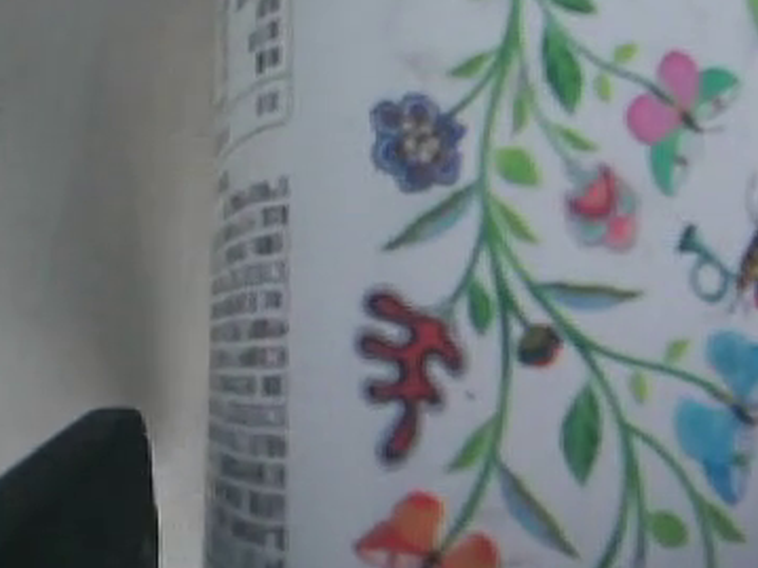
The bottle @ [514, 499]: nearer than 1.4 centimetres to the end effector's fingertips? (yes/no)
No.

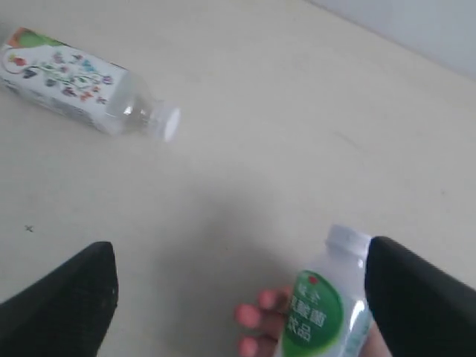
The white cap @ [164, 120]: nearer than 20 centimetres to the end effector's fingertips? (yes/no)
No.

